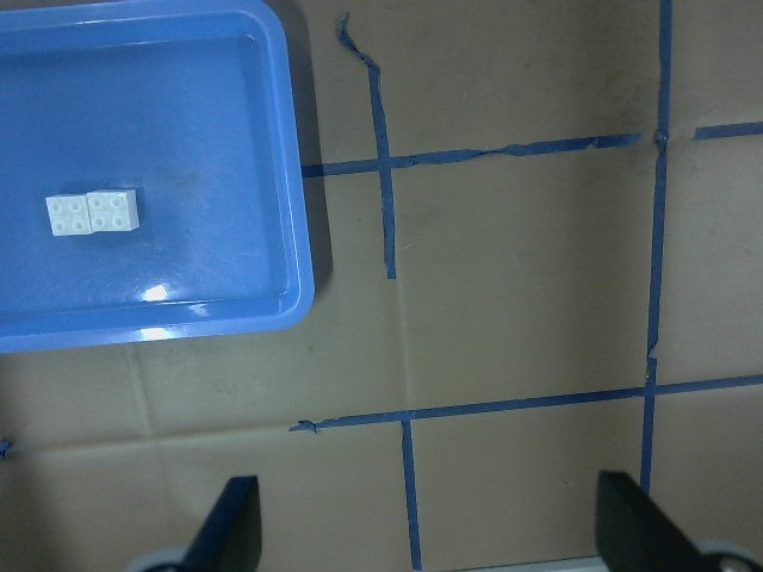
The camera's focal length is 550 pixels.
- the blue tray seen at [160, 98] left or right of hand: left
- gripper-frame vertical shift to the blue tray: 183 mm up
- fingertip advance needed to reach the blue tray: 305 mm
